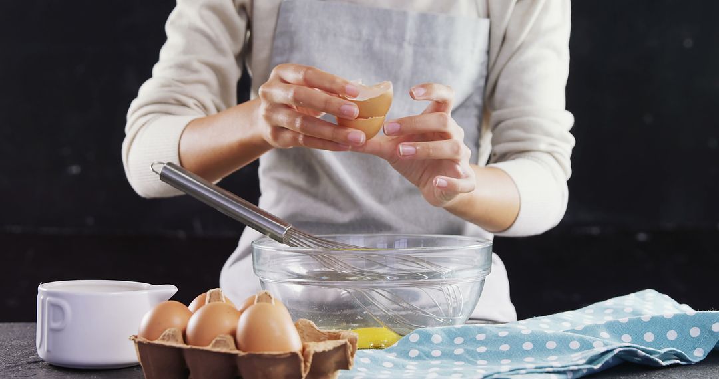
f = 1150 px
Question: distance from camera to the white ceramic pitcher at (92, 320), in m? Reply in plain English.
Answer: Looks like 0.88 metres.

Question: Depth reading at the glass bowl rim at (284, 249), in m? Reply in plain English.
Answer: Its depth is about 0.95 metres.

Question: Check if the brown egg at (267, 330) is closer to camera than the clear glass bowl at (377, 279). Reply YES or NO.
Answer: YES.

